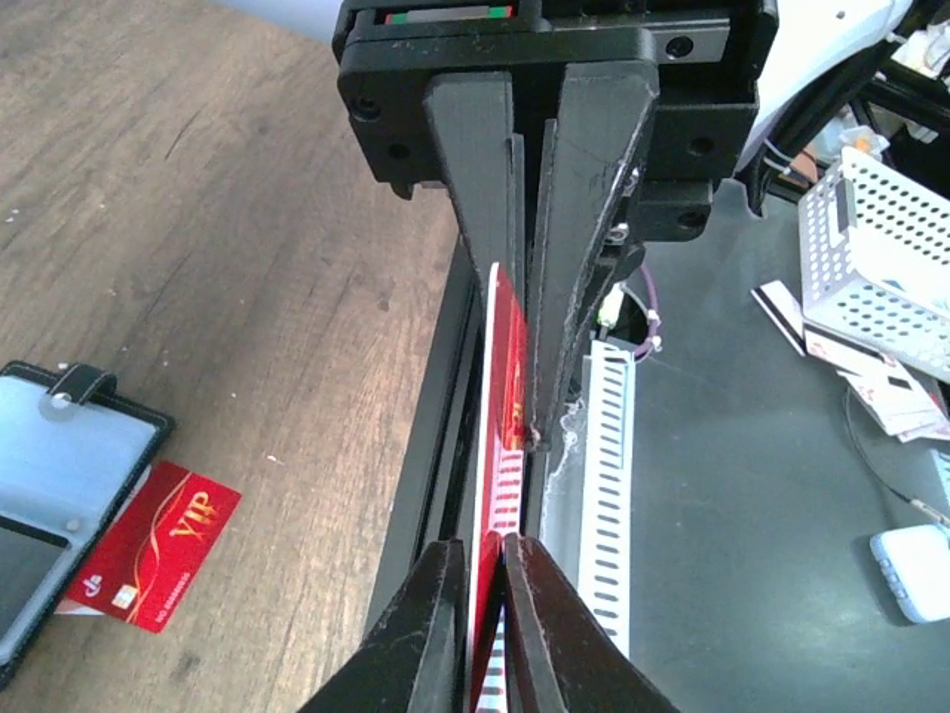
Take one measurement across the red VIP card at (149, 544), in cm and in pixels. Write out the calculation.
Physical span ≈ 5.4 cm
Edge pixels: (114, 523), (196, 572)
Span in pixels = √((196 - 114)² + (572 - 523)²) = 96 px
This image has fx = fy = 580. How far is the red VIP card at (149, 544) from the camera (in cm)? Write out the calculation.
Distance from the camera = focal length · physical span / span in pixels = 580 · 5.4 / 96 = 32.6 cm
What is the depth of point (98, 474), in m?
0.33
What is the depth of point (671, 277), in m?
0.59
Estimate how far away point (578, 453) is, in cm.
44.4
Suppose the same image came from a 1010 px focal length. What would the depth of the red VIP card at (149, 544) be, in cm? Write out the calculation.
Distance from the camera = focal length · physical span / span in pixels = 1010 · 5.4 / 96 = 56.8 cm
